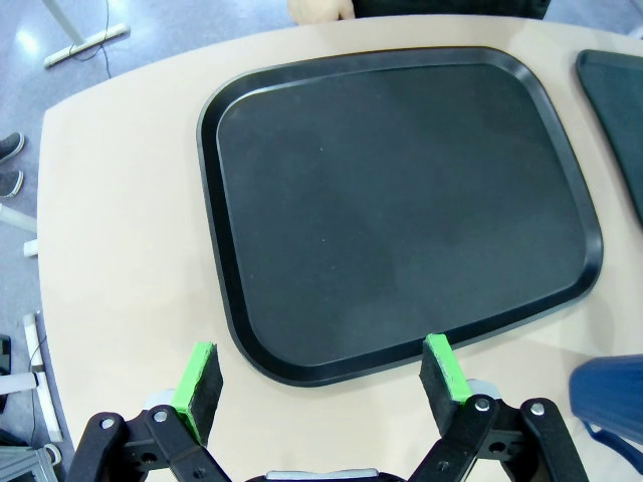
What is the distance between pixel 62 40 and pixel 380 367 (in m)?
2.15

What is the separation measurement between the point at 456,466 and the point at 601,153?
1.328 feet

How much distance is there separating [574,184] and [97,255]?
0.45m

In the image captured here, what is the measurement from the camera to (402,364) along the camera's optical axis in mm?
252

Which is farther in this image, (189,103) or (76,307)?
(189,103)

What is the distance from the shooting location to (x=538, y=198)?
0.29m

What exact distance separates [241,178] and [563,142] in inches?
12.30

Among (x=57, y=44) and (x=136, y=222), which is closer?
(x=136, y=222)

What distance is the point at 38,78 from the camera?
4.279 ft

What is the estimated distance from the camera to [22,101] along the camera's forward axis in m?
1.28

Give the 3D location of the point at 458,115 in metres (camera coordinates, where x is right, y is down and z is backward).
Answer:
(0.128, -0.122, -0.306)

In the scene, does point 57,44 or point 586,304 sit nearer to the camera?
point 586,304

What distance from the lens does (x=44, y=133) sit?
296mm

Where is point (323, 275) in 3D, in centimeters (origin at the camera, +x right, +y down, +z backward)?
(0.2, 2.1, -27.5)

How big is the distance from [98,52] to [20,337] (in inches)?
52.03

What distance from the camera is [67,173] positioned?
0.943ft

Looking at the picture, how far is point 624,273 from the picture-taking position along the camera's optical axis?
0.941 feet

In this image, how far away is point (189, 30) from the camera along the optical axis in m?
1.34

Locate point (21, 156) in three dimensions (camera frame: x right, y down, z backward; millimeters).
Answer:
(-1368, -418, -1222)

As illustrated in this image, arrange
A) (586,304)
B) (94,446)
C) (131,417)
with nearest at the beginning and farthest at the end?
(94,446)
(131,417)
(586,304)

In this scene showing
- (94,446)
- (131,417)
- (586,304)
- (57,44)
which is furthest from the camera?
(57,44)

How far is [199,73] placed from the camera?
12.20 inches

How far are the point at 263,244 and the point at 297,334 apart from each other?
7.4cm
